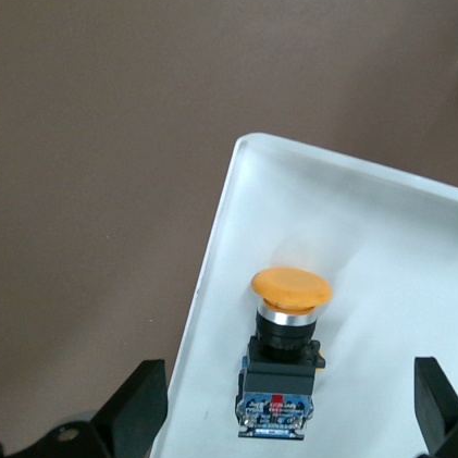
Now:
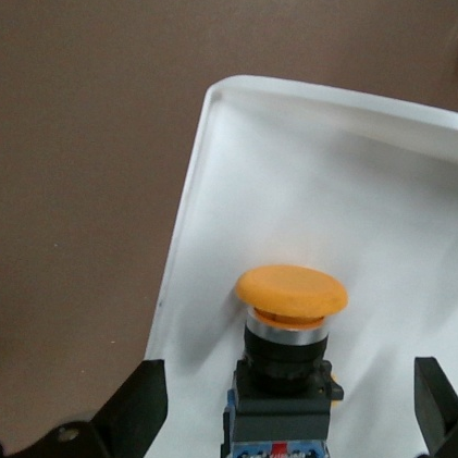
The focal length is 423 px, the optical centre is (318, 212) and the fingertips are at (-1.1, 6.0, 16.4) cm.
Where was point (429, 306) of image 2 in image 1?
[400, 304]
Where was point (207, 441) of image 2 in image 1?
[226, 394]
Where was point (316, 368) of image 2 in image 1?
[306, 344]
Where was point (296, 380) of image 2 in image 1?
[290, 351]
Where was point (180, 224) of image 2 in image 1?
[213, 235]
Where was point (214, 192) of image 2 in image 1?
[240, 212]
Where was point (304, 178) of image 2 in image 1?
[305, 205]
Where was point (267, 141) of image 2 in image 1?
[282, 178]
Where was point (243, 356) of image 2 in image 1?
[255, 332]
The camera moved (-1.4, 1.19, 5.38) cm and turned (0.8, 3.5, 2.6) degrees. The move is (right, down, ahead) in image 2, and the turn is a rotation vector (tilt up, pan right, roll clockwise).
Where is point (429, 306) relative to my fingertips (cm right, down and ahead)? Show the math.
In image 1: (400, 304)
Lens distortion: small
With the camera's turn undone = (400, 304) rotated by (-0.8, -3.5, -2.6) degrees = (378, 306)
Parallax in x = 378 - 429 = -51 px
Pixels from centre = 378 - 318 = 60 px
Depth = (focal length · move right - pixels from centre · move ahead) / parallax = (423 · (-1.4) - 60 · 5.38) / (-51) = (-592.2 - 322.8) / (-51) = -915 / (-51) = 17.9 cm
Right of the camera = (x - centre x) · depth / focal length = (429 - 318) · 17.9 / 423 = 4.7 cm
Down from the camera = (y - centre y) · depth / focal length = (306 - 212) · 17.9 / 423 = 4.0 cm
Offset = (right, down, depth) - fingertips = (4.7, 4.0, 17.9) - (-1.1, 6.0, 16.4) = (5.8, -2.0, 1.5) cm
Would the fingertips close on that exact spot? no
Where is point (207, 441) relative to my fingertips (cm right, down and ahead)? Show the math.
In image 1: (226, 394)
Lens distortion: small
With the camera's turn undone = (226, 394) rotated by (-0.8, -3.5, -2.6) degrees = (207, 408)
Parallax in y = 408 - 441 = -33 px
Pixels from centre = 408 - 212 = 196 px
Depth = (focal length · move down - pixels from centre · move ahead) / parallax = (423 · 1.19 - 196 · 5.38) / (-33) = (503.37 - 1054.48) / (-33) = -551.11 / (-33) = 16.7 cm
Right of the camera = (x - centre x) · depth / focal length = (207 - 318) · 16.7 / 423 = -4.4 cm
Down from the camera = (y - centre y) · depth / focal length = (441 - 212) · 16.7 / 423 = 9.0 cm
Offset = (right, down, depth) - fingertips = (-4.4, 9.0, 16.7) - (-1.1, 6.0, 16.4) = (-3.3, 3.0, 0.3) cm
Would the fingertips close on that exact spot? no
